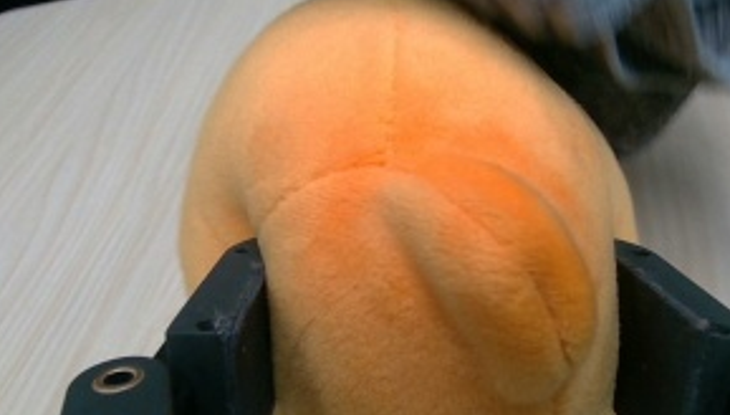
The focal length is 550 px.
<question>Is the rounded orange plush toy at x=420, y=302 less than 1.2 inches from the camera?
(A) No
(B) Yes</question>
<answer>(A)</answer>
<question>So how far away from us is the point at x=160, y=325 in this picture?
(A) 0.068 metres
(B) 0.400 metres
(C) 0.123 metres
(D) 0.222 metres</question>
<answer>(D)</answer>
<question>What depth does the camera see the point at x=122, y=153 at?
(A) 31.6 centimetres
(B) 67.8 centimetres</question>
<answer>(A)</answer>
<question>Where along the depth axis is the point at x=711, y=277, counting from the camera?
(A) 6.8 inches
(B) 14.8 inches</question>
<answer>(A)</answer>
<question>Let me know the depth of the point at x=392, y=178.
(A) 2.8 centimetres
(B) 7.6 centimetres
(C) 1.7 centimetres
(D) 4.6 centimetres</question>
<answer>(B)</answer>
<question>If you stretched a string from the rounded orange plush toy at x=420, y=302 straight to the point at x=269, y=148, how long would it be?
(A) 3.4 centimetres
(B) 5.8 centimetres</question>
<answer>(A)</answer>
